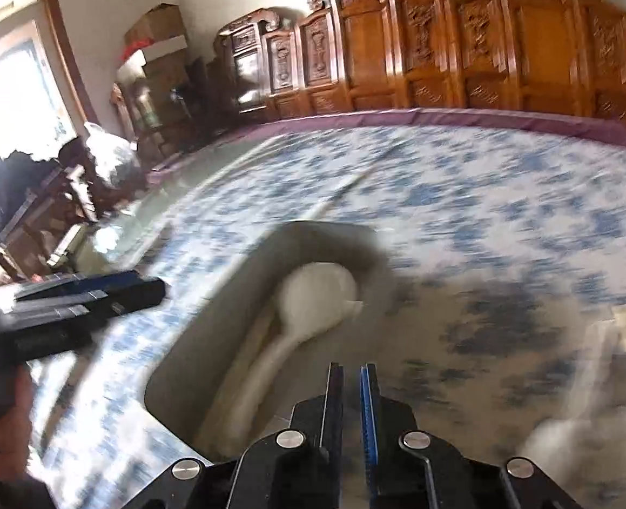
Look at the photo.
> Need the closer of the spot at pixel (288,495) and the grey metal tray located at (201,361) to the camera.
The spot at pixel (288,495).
> What's the distance to the white spoon located at (317,296) from the camera position?
10.5 inches.
> Could you estimate how far the spot at pixel (534,286) is from the camera?
9.2 inches.
> Which is farther away in this picture, the spot at pixel (369,359) or the spot at pixel (384,148)?
The spot at pixel (384,148).
> distance from camera to the spot at pixel (510,455)?
5.6 inches.
